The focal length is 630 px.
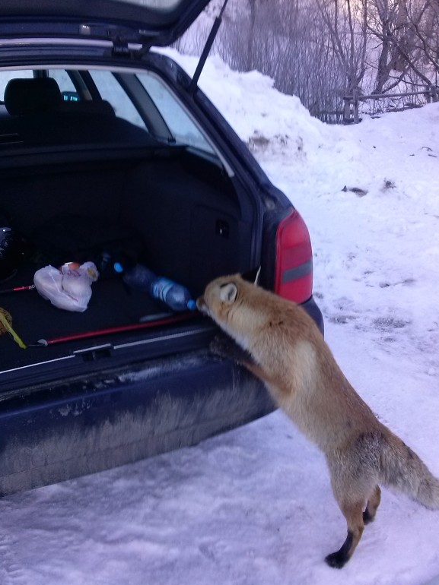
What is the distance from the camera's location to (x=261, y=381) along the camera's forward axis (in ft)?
8.18

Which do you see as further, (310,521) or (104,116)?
(104,116)

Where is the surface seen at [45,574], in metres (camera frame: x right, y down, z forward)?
(-0.65, 1.05, 2.40)

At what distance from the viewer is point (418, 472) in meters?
2.27

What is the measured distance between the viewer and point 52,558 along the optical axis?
247 cm

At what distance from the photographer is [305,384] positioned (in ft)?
7.99

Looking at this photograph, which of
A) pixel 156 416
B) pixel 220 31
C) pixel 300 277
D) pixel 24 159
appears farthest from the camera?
pixel 220 31

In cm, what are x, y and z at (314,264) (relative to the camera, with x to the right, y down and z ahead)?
(79, -24, 521)

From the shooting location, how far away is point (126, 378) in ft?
7.55

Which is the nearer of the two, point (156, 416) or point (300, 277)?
point (156, 416)

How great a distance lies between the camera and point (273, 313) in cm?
248

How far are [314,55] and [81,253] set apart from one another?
38.2 feet

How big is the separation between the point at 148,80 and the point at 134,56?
1.03 metres

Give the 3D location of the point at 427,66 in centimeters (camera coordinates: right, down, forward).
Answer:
(660, -718, 1946)

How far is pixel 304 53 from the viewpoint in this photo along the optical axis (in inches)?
542

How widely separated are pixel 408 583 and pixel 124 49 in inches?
95.5

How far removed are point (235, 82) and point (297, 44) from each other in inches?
185

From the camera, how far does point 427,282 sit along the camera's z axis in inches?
194

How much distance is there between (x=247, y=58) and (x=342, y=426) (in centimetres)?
1256

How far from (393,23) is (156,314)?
57.2 feet

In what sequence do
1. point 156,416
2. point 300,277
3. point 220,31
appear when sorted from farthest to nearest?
point 220,31, point 300,277, point 156,416

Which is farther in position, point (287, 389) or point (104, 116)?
point (104, 116)

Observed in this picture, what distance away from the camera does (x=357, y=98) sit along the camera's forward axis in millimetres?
13074
